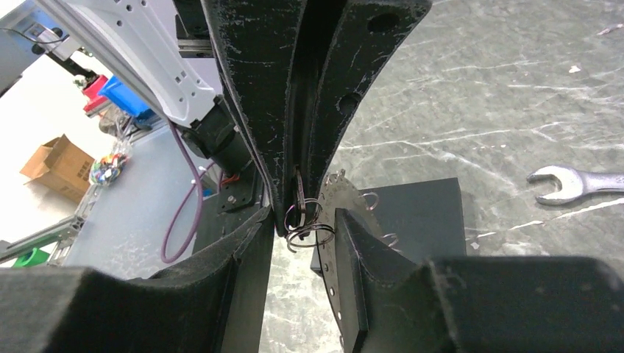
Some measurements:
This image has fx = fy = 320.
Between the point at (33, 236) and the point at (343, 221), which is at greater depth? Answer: The point at (33, 236).
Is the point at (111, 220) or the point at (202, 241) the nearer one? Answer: The point at (202, 241).
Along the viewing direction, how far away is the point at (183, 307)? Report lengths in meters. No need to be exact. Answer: 0.05 m.
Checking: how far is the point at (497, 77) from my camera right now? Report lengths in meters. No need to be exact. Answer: 0.43 m.
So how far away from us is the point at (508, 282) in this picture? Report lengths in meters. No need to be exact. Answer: 0.03 m.
